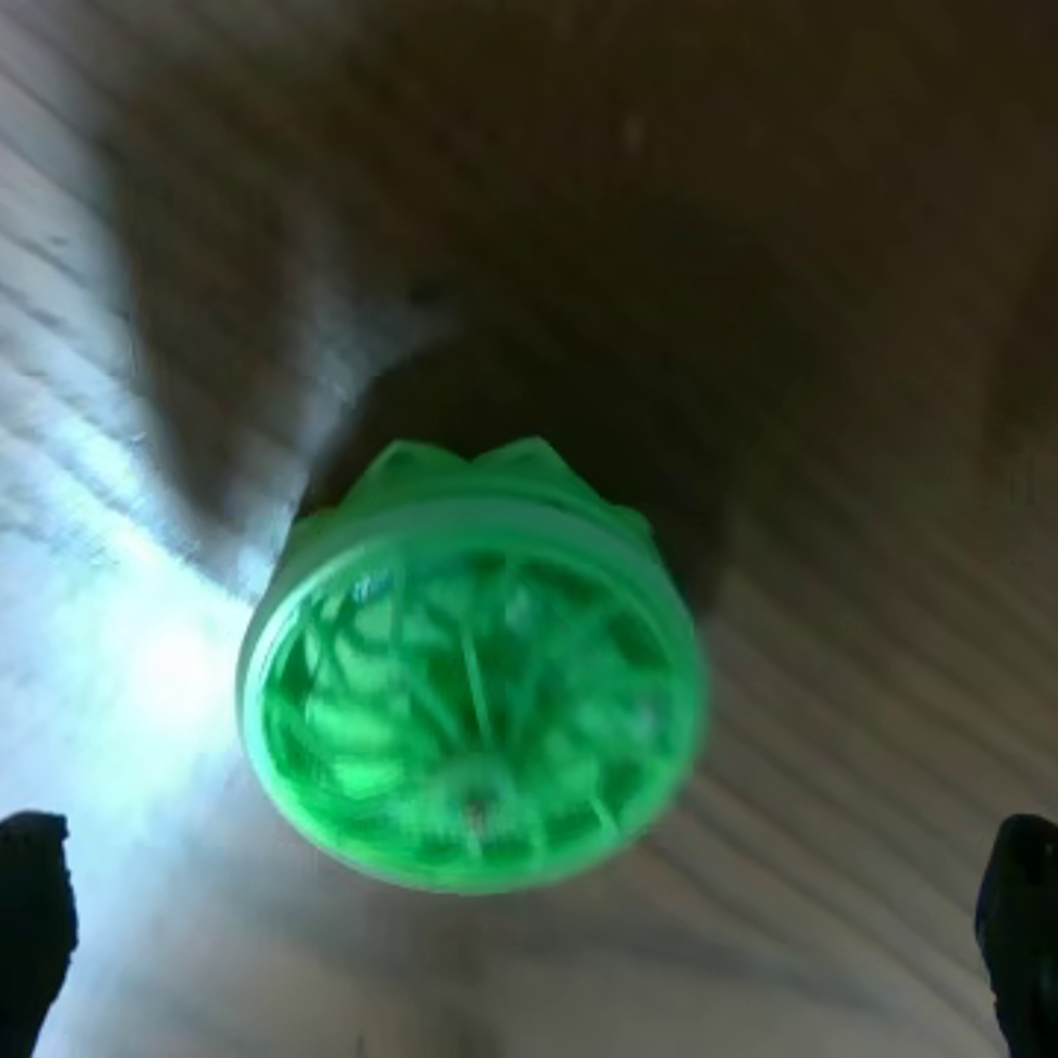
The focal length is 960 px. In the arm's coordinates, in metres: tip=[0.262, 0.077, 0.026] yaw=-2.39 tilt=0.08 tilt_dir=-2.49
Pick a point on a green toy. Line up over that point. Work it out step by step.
Green toy: pixel (477, 677)
Spot straight below the gripper: (498, 800)
Error right in the image ~ -0.002 m
Error up in the image ~ 0.015 m
Image right, in the arm's axes = (cos(yaw), sin(yaw)) = (cos(-2.39), sin(-2.39)) = (-0.731, -0.683)
Image up, in the arm's axes = (-sin(yaw), cos(yaw)) = (0.683, -0.731)
Move = error right * image right + error up * image up = -0.002 * (-0.731, -0.683) + 0.015 * (0.683, -0.731) = (0.012, -0.010) m
Target = tip + move = (0.262, 0.077) + (0.012, -0.010) = (0.274, 0.067) m
Length of the move = sqrt(0.012**2 + (-0.010)**2) = 0.016 m
Lined up to begin with (within 0.02 m)? 0.016 < 0.02, so yes
